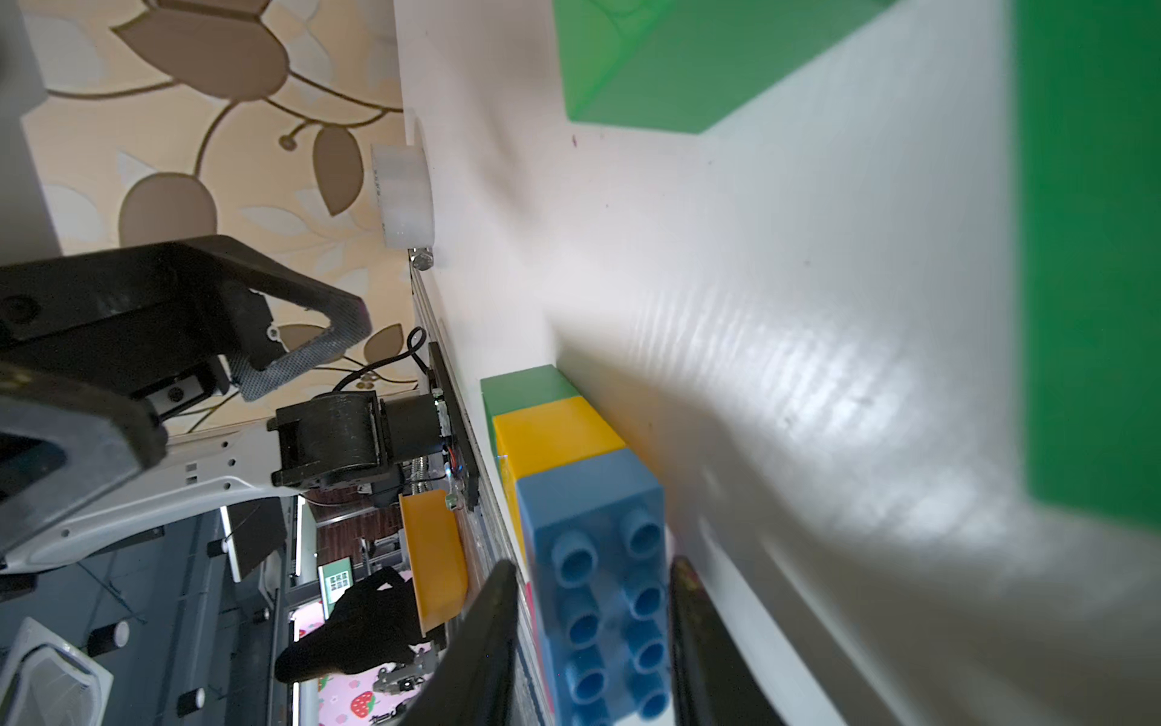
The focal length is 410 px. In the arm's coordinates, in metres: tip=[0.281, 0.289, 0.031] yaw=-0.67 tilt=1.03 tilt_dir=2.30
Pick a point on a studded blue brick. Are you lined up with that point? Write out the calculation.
Studded blue brick: pixel (594, 503)
Spot straight below the gripper: (672, 546)
Offset right in the picture ≈ 0.004 m
Offset up in the picture ≈ 0.027 m
Picture right, in the arm's axes = (cos(yaw), sin(yaw)) = (cos(-0.67), sin(-0.67)) = (0.784, -0.621)
Picture up, in the arm's axes = (-sin(yaw), cos(yaw)) = (0.621, 0.784)
Move = offset right × picture right + offset up × picture up = 0.004 × (0.784, -0.621) + 0.027 × (0.621, 0.784) = (0.020, 0.019) m
Goal = tip + move = (0.281, 0.289) + (0.020, 0.019) = (0.301, 0.308) m
Length of the move = √(0.020² + 0.019²) = 0.028 m
Lined up (within 0.02 m)? 0.028 ≥ 0.02, so no
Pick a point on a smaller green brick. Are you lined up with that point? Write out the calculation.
Smaller green brick: pixel (534, 386)
Spot straight below the gripper: (672, 546)
Offset right in the picture ≈ -0.058 m
Offset up in the picture ≈ 0.026 m
Picture right, in the arm's axes = (cos(yaw), sin(yaw)) = (cos(-0.67), sin(-0.67)) = (0.784, -0.621)
Picture up, in the arm's axes = (-sin(yaw), cos(yaw)) = (0.621, 0.784)
Move = offset right × picture right + offset up × picture up = -0.058 × (0.784, -0.621) + 0.026 × (0.621, 0.784) = (-0.029, 0.056) m
Goal = tip + move = (0.281, 0.289) + (-0.029, 0.056) = (0.252, 0.345) m
Length of the move = √((-0.029)² + 0.056²) = 0.063 m
Lined up (within 0.02 m)? 0.063 ≥ 0.02, so no
